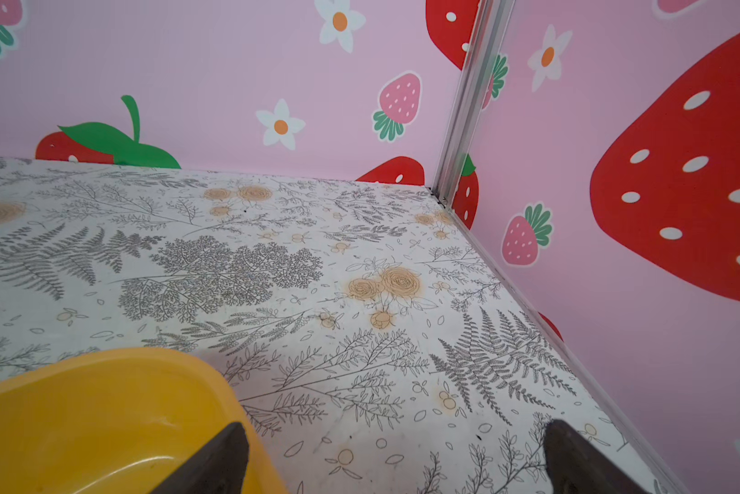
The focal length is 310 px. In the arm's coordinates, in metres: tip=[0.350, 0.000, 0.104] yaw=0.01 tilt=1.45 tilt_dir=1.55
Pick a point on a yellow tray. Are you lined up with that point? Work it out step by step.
Yellow tray: pixel (84, 425)
Where the gripper would land if lowered straight down: below the picture
Gap right in the picture ≈ -0.123 m
Gap up in the picture ≈ 0.022 m
Picture right, in the arm's axes = (cos(yaw), sin(yaw)) = (cos(0.01), sin(0.01)) = (1.000, 0.010)
Picture up, in the arm's axes = (-sin(yaw), cos(yaw)) = (-0.010, 1.000)
Move = gap right × picture right + gap up × picture up = -0.123 × (1.000, 0.010) + 0.022 × (-0.010, 1.000) = (-0.123, 0.021) m
Target = tip + move = (0.350, 0.000) + (-0.123, 0.021) = (0.227, 0.021) m
Length of the move = √((-0.123)² + 0.021²) = 0.125 m
Lined up (within 0.02 m)? 0.125 ≥ 0.02, so no
